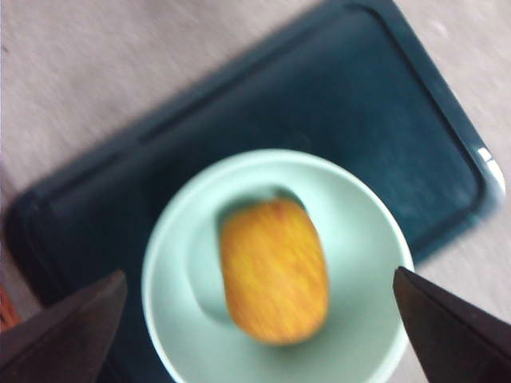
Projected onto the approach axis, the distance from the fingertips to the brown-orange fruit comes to 5 centimeters.
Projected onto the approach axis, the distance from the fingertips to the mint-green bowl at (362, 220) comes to 6 centimeters.
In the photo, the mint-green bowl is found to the right of the gripper.
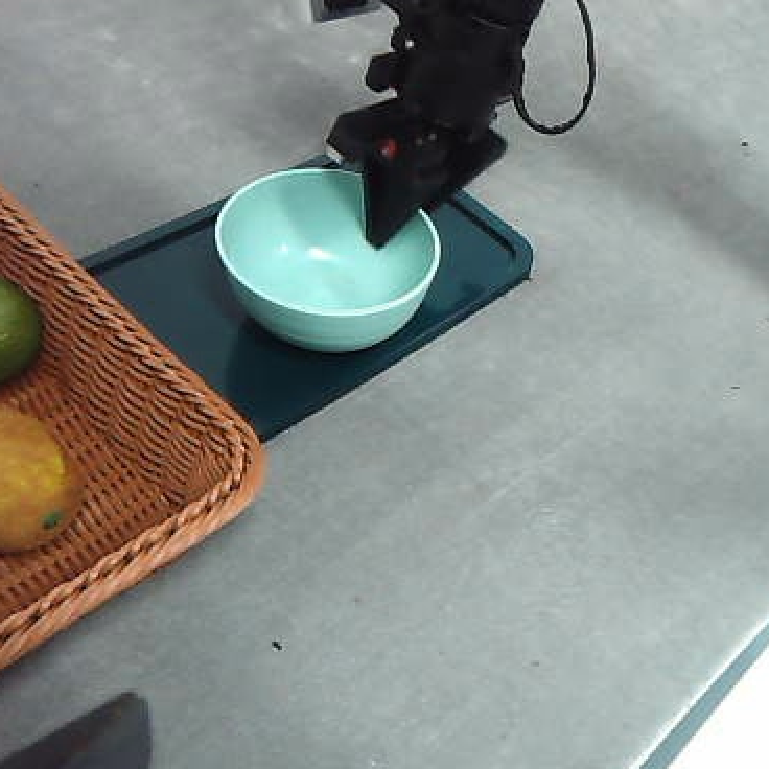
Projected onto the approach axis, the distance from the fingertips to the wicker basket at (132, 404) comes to 33 centimeters.
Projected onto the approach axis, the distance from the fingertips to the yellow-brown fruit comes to 27 centimeters.
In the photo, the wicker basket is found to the left of the gripper.
